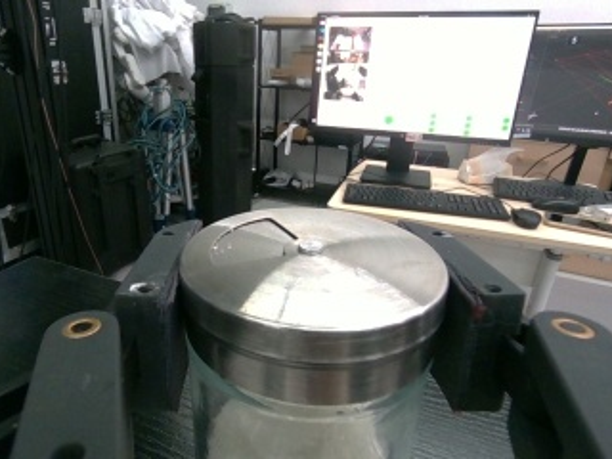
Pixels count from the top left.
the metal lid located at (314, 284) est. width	4.4 centimetres
